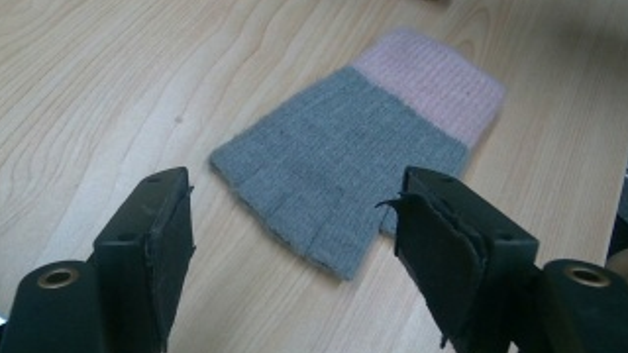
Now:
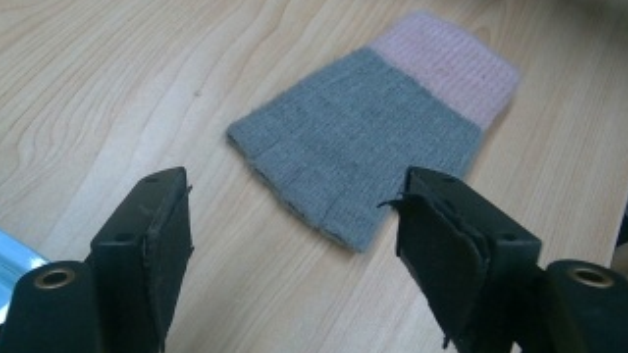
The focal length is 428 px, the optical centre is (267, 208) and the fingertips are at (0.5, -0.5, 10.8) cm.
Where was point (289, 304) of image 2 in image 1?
[277, 336]
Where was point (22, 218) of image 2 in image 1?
[1, 257]
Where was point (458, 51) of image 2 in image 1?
[441, 68]
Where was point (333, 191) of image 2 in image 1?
[319, 217]
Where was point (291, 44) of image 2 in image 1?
[273, 64]
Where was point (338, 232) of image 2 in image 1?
[325, 260]
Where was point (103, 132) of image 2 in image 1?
[82, 163]
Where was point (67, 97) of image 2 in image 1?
[45, 127]
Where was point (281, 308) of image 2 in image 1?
[269, 341]
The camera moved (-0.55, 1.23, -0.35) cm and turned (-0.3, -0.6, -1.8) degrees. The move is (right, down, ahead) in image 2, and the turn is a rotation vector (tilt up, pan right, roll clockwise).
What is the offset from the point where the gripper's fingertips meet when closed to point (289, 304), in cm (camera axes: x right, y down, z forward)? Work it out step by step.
In image 1: (277, 336)
Lens distortion: small
Corrected for the turn = (277, 336) rotated by (0.3, 0.6, 1.8) degrees = (277, 334)
Disparity in y = 334 - 304 = 30 px
Pixels from centre = 334 - 208 = 126 px
Depth = (focal length · move down - pixels from centre · move ahead) / disparity = (428 · 1.23 - 126 · (-0.35)) / 30 = (526.44 - (-44.1)) / 30 = 570.54 / 30 = 19.0 cm
Right of the camera = (x - centre x) · depth / focal length = (289 - 267) · 19.0 / 428 = 1.0 cm
Down from the camera = (y - centre y) · depth / focal length = (304 - 208) · 19.0 / 428 = 4.3 cm
Offset = (right, down, depth) - fingertips = (1.0, 4.3, 19.0) - (0.5, -0.5, 10.8) = (0.5, 4.8, 8.2) cm
If I closed now, would that point be between the fingertips? no
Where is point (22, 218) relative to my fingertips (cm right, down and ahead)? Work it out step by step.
In image 1: (1, 257)
Lens distortion: small
Corrected for the turn = (1, 257) rotated by (0.3, 0.6, 1.8) degrees = (6, 246)
Disparity in y = 246 - 218 = 28 px
Pixels from centre = 246 - 208 = 38 px
Depth = (focal length · move down - pixels from centre · move ahead) / disparity = (428 · 1.23 - 38 · (-0.35)) / 28 = (526.44 - (-13.3)) / 28 = 539.74 / 28 = 19.3 cm
Right of the camera = (x - centre x) · depth / focal length = (22 - 267) · 19.3 / 428 = -11.0 cm
Down from the camera = (y - centre y) · depth / focal length = (218 - 208) · 19.3 / 428 = 0.5 cm
Offset = (right, down, depth) - fingertips = (-11.0, 0.5, 19.3) - (0.5, -0.5, 10.8) = (-11.5, 1.0, 8.5) cm
If I closed now, would that point be between the fingertips? no
